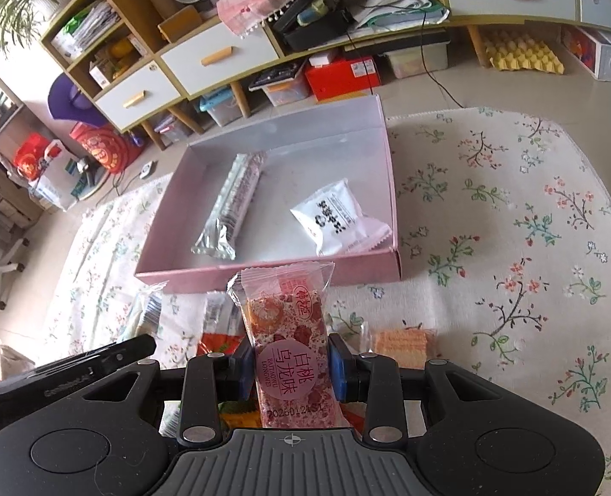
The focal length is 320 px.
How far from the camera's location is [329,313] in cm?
24.0

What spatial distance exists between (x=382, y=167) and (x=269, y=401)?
0.26m

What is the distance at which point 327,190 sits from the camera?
0.30 m

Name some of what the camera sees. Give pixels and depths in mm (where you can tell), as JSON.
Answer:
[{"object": "floral cloth", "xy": [505, 209], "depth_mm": 234}, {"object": "orange-red wrapper", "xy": [217, 344]}, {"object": "white pouch", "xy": [338, 217], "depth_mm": 270}, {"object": "wafer pack", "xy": [403, 341], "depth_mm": 195}, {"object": "silver packet", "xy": [233, 201], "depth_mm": 312}, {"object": "pink snack bar", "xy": [288, 332], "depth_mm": 119}]

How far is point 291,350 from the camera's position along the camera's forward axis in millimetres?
117

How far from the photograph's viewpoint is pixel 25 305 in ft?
4.09

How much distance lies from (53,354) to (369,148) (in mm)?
529

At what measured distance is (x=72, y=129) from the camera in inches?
46.57

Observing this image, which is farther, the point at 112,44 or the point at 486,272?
the point at 112,44

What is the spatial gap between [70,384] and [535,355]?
296mm

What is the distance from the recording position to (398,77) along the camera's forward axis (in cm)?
91.7

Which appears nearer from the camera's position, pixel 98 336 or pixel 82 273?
pixel 98 336

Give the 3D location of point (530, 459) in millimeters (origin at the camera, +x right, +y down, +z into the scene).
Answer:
(44, 39, 39)

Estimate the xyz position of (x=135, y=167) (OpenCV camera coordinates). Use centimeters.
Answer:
(-79.6, -39.1, 131.7)

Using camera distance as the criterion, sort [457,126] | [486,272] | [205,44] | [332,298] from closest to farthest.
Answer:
[486,272] < [332,298] < [457,126] < [205,44]

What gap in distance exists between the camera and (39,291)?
48.75 inches

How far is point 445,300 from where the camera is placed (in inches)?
8.55

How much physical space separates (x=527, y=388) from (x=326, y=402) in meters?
0.15
